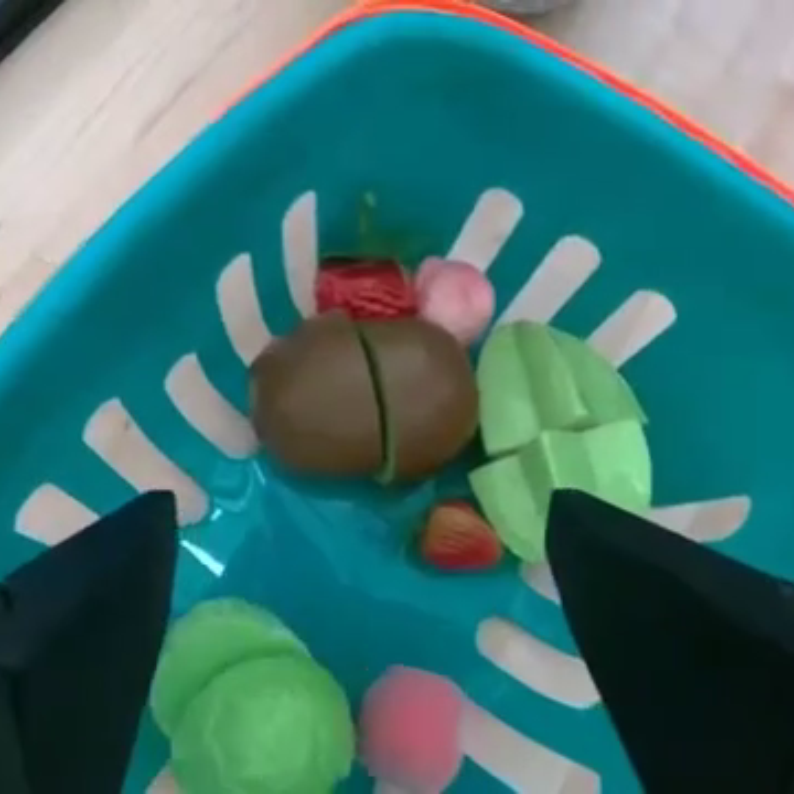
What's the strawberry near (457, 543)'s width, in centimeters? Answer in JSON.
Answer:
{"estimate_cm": 2.2}
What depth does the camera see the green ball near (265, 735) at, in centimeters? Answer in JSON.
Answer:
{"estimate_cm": 17.2}
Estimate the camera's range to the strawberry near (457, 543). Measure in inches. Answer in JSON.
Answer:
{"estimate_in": 8.2}
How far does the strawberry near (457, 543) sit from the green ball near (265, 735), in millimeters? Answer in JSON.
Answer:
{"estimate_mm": 76}
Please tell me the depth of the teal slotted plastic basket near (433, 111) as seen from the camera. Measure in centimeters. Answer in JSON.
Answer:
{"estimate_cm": 18.7}
